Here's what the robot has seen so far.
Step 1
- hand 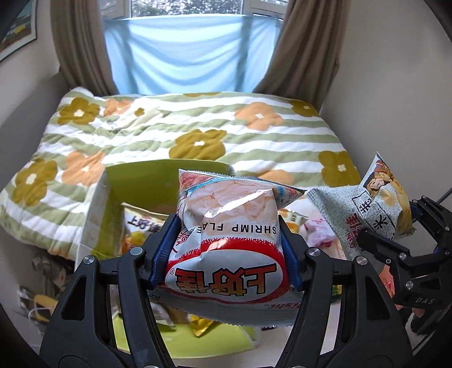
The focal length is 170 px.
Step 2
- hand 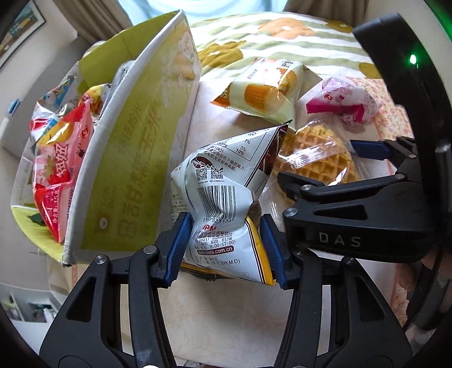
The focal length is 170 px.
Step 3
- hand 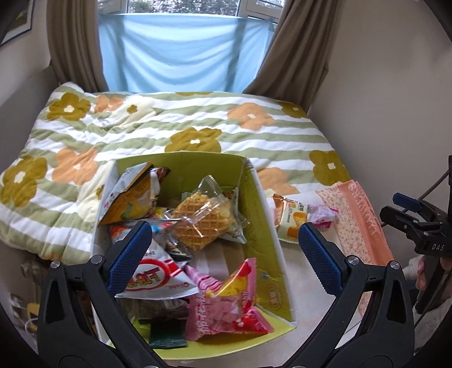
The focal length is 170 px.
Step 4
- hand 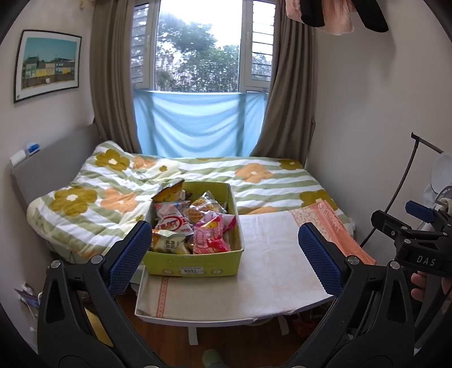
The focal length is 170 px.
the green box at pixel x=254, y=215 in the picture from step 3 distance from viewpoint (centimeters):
28
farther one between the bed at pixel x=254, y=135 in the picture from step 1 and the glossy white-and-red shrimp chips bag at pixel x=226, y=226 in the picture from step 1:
bed
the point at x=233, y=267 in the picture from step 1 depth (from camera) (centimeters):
7
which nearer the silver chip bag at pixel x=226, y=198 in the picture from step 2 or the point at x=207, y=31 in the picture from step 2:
silver chip bag at pixel x=226, y=198 in the picture from step 2
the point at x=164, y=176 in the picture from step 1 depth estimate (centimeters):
32
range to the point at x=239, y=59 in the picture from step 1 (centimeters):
116
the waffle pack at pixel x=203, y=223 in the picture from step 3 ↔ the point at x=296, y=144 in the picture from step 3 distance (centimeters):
80
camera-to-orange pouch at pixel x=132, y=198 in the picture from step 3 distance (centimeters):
21
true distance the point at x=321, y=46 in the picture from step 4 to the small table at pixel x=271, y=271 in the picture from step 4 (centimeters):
186
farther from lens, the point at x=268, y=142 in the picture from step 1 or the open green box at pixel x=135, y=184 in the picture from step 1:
point at x=268, y=142 in the picture from step 1
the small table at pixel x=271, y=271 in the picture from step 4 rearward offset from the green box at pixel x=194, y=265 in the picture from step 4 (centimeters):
6
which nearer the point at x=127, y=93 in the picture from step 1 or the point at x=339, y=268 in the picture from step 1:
point at x=339, y=268 in the picture from step 1
